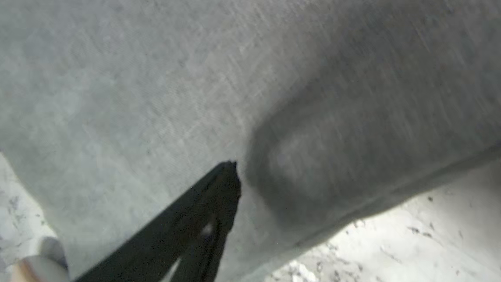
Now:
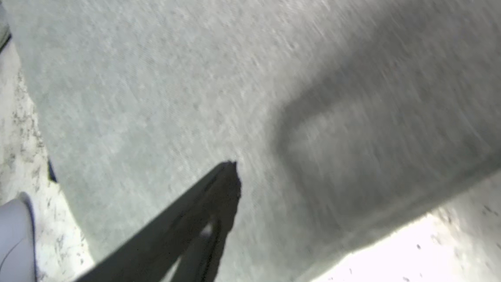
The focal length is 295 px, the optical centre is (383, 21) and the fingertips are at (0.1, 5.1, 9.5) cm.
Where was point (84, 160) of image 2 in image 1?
[30, 122]
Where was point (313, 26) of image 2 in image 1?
out of view
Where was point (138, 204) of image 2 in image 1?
[107, 170]
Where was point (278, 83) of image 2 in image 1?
[289, 38]
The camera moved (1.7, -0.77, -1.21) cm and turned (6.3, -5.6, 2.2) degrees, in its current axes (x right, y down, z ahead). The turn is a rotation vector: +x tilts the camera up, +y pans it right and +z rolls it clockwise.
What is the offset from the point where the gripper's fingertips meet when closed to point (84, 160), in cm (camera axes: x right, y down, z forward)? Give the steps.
Match in image 1: (30, 122)
Lens distortion: small
Corrected for the turn = (30, 122) rotated by (-6.3, 5.6, -2.2) degrees = (84, 159)
Shift in y = 159 - 160 = -1 px, too small to triangulate
Depth ~ 16.2 cm
Right of the camera ~ -16.5 cm
Down from the camera ~ 7.2 cm
Offset = (right, down, depth) - fingertips = (-16.5, 7.2, 16.2) - (0.1, 5.1, 9.5) = (-16.6, 2.1, 6.7) cm
Between the fingers? no
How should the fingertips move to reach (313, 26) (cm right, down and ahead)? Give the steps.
Match in image 1: out of view, so can't triangulate
Depth ~ 10.7 cm
Right of the camera = (x - centre x) * depth / focal length = (313 - 383) * 10.7 / 295 = -2.5 cm
Down from the camera = (y - centre y) * depth / focal length = (26 - 21) * 10.7 / 295 = 0.2 cm
Offset = (right, down, depth) - fingertips = (-2.5, 0.2, 10.7) - (0.1, 5.1, 9.5) = (-2.6, -4.9, 1.2) cm
Between the fingers? no
